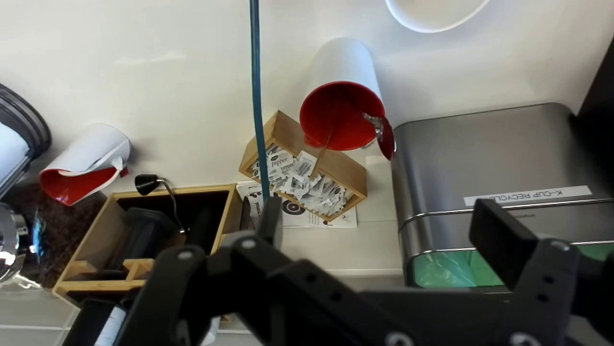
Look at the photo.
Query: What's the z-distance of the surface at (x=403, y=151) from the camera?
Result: 467 millimeters
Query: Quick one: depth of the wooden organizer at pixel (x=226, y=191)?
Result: 619 millimeters
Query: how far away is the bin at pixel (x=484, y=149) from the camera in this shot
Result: 425 millimeters
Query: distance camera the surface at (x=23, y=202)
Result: 629 millimeters
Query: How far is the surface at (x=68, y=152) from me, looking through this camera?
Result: 515 millimeters
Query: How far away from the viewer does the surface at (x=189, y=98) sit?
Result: 500 millimeters
